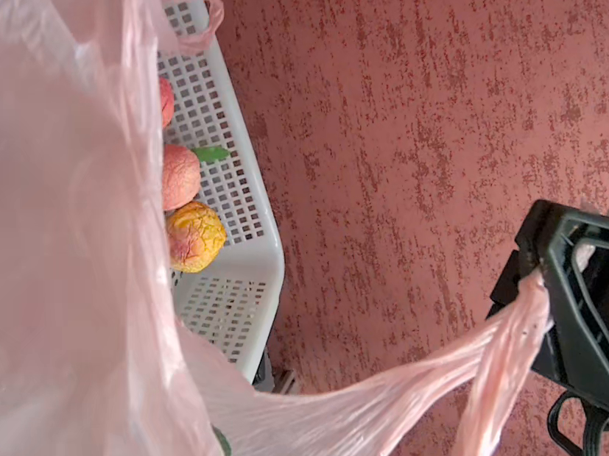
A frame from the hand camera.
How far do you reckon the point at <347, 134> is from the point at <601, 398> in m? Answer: Somewhere around 0.60 m.
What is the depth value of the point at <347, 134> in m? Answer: 0.76 m, roughly.
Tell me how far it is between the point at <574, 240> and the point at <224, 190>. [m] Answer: Around 0.43 m, point to point.
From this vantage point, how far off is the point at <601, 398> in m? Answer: Looks like 0.19 m.
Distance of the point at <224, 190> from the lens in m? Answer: Roughly 0.55 m from the viewpoint.
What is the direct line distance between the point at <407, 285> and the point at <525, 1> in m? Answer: That's roughly 0.40 m.
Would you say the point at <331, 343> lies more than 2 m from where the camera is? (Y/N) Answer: N
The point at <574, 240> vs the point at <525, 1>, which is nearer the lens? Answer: That's the point at <574, 240>.
